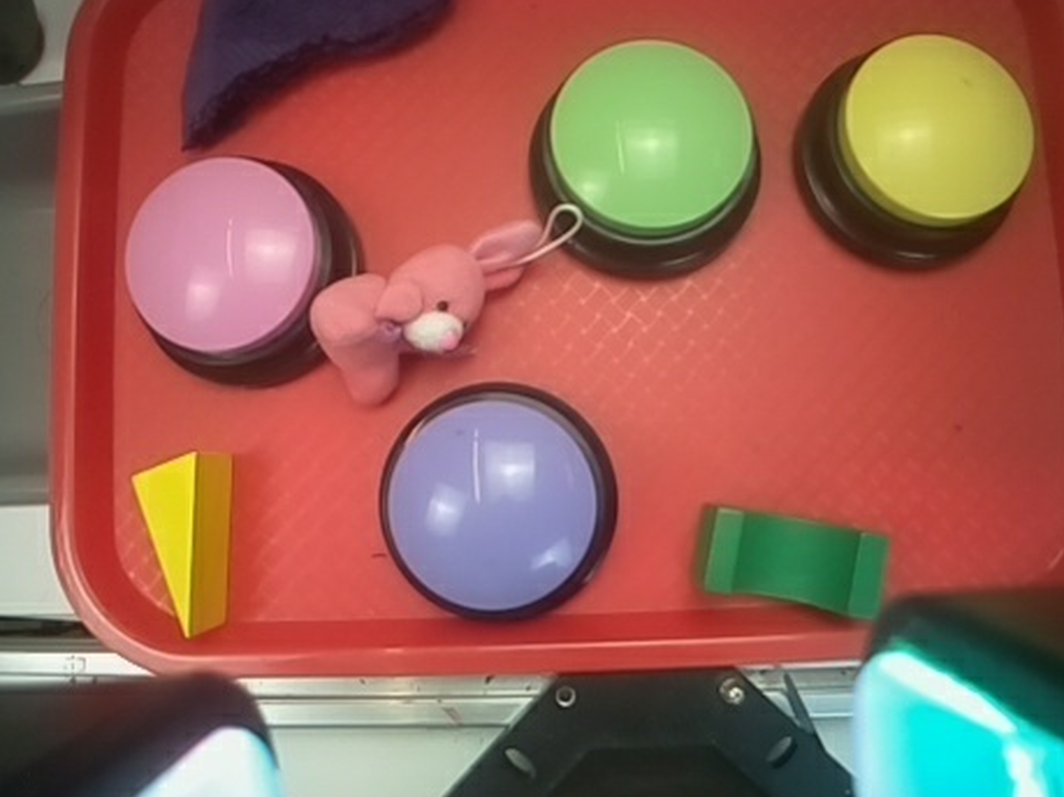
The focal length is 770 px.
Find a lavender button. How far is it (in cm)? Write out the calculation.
Location: (497, 496)
Endpoints: (381, 501), (615, 501)
Apparent size = 615 - 381 = 234 px
Actual size ≈ 8.0 cm
Distance from the camera = focal length * actual size / apparent size = 770 * 8.0 / 234 = 26.3 cm
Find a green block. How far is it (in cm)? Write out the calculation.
Location: (793, 561)
Endpoints: (697, 545), (884, 580)
Apparent size = sqrt((884 - 697)^2 + (580 - 545)^2) = 190 px
Actual size ≈ 6.6 cm
Distance from the camera = focal length * actual size / apparent size = 770 * 6.6 / 190 = 26.7 cm
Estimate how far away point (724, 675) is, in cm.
27.5
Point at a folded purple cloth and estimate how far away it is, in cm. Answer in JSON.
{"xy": [288, 24], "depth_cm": 29.2}
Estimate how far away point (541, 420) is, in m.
0.259
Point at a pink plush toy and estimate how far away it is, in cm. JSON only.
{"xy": [399, 311], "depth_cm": 25.8}
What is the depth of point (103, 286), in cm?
28.9
